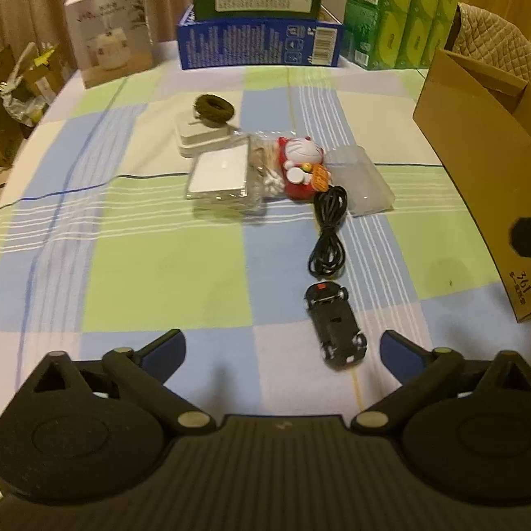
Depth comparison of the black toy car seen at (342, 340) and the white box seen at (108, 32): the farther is the white box.
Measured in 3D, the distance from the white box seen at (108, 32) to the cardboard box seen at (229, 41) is 0.210 m.
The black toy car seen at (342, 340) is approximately 0.030 m in width.
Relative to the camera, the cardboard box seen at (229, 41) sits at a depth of 0.401 m.
